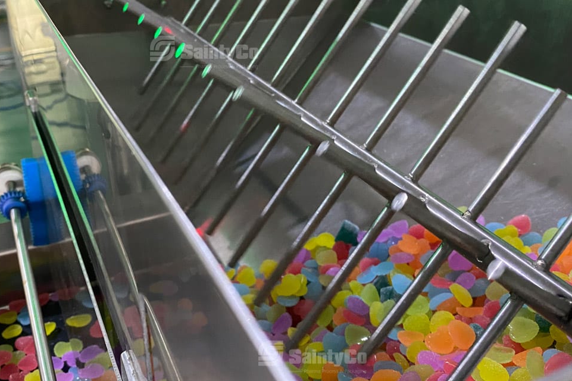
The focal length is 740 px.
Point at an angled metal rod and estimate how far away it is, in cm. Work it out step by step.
Location: (437, 141)
Endpoints: (300, 333), (519, 24)
Span in the image = √((519 − 300)² + (333 − 24)²) = 379 px
True span ≈ 29.0 cm
Depth = focal length × true span / span in the image = 740 × 29.0 / 379 = 56.6 cm
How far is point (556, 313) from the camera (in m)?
0.484
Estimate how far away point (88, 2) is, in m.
0.860
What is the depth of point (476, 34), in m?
0.803
